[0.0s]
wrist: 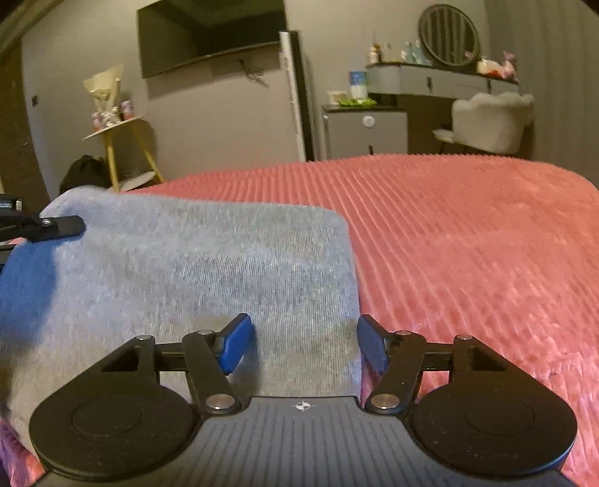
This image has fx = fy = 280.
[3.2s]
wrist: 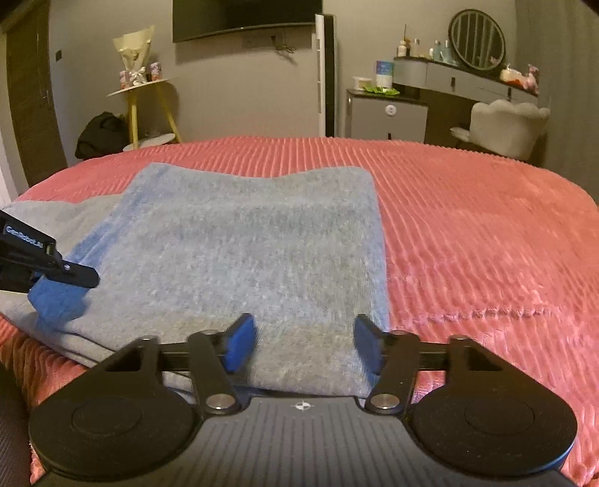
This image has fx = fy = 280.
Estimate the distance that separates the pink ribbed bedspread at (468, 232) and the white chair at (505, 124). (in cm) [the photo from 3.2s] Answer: Approx. 122.9 cm.
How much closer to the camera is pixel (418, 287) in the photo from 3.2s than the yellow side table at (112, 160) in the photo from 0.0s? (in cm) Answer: 113.2 cm.
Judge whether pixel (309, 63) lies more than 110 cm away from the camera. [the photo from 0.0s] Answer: Yes.
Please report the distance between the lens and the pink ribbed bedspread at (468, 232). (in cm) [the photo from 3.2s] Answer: Approx. 28.0 cm.
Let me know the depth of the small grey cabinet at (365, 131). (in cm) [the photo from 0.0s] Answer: Approx. 127.0 cm.
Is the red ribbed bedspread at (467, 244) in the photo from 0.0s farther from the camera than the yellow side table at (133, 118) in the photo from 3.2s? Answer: No.
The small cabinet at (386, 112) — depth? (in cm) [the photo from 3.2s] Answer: Approx. 125.6 cm.
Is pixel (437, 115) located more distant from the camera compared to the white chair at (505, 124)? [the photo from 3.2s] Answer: Yes.
